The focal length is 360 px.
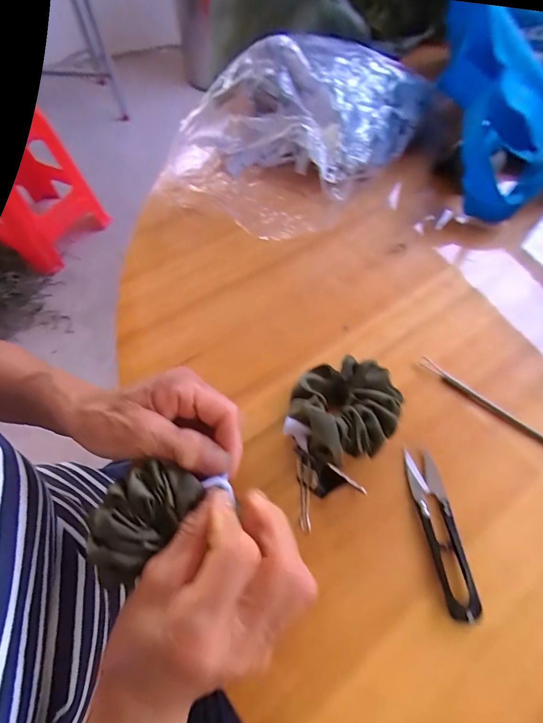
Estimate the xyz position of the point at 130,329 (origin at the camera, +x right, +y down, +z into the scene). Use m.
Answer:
(-0.131, -0.030, 0.337)

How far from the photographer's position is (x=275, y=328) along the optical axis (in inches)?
13.25

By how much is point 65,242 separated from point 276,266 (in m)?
1.45

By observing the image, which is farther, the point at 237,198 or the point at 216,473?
the point at 237,198

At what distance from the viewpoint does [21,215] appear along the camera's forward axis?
1.25m

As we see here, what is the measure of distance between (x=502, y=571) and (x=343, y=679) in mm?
116

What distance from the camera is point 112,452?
0.696 ft

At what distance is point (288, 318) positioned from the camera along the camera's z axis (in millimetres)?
341

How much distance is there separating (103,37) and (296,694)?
2.69 m

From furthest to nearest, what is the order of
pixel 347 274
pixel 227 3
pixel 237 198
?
pixel 227 3 → pixel 237 198 → pixel 347 274

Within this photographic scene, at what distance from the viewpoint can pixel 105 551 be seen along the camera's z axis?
0.19 metres

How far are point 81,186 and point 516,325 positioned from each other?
159.0 cm

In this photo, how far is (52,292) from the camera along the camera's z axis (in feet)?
4.54

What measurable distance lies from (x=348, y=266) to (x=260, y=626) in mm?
309

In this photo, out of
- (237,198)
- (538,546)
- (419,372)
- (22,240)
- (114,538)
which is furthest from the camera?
(22,240)

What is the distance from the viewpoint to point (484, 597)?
8.68 inches

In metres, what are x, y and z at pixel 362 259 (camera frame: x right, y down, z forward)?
(0.096, -0.108, 0.384)

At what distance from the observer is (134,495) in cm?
19.7

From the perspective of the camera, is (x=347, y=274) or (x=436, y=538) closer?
(x=436, y=538)

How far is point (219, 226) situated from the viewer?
40.5 centimetres

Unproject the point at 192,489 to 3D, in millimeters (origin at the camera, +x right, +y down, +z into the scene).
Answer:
(-44, 71, 202)

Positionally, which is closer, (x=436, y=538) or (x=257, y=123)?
(x=436, y=538)

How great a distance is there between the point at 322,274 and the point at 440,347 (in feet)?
0.43
